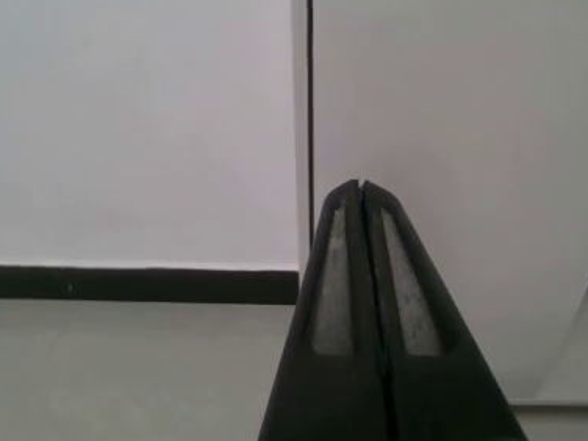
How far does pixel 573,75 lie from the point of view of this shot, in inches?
12.1 inches or so.
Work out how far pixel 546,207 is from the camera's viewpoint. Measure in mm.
The camera is 370 millimetres from pixel 546,207.
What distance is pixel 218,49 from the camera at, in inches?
Pixel 218,49 sits about 23.1 inches away.
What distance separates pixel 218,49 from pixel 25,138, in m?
Close to 0.289 metres.
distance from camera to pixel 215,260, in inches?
About 31.0 inches.
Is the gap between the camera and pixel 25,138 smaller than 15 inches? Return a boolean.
False
